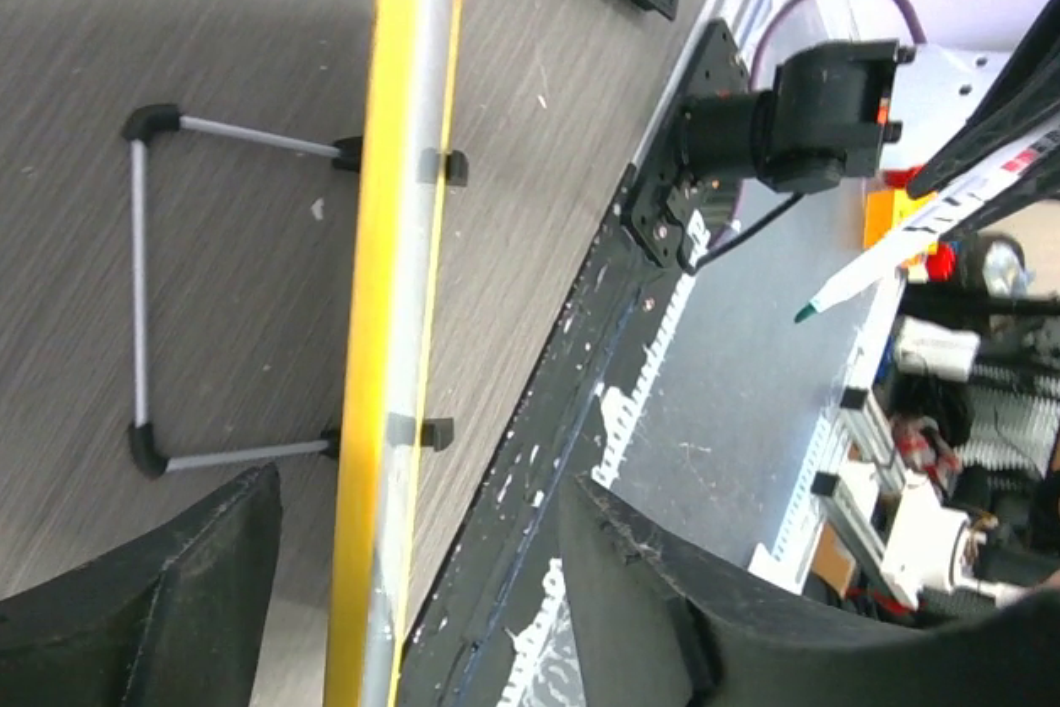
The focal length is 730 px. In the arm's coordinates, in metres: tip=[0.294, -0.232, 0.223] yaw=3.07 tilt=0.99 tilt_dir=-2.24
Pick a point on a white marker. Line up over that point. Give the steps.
White marker: at (983, 183)
Where the gripper would land: (100, 393)
Gap right in the picture ~ 0.167 m
Gap up in the picture ~ 0.072 m
Picture right, in the arm's axes = (cos(yaw), sin(yaw)) = (cos(3.07), sin(3.07)) = (-0.997, 0.072)
Picture up, in the arm's axes = (-sin(yaw), cos(yaw)) = (-0.072, -0.997)
Move = gap right * picture right + gap up * picture up = 0.167 * (-0.997, 0.072) + 0.072 * (-0.072, -0.997) = (-0.172, -0.060) m
New position = tip + move = (0.294, -0.232) + (-0.172, -0.060) = (0.122, -0.292) m
Length of the move = sqrt((-0.172)**2 + (-0.060)**2) = 0.182 m
Lined up before the move (within 0.02 m)? 0.182 >= 0.02, so no
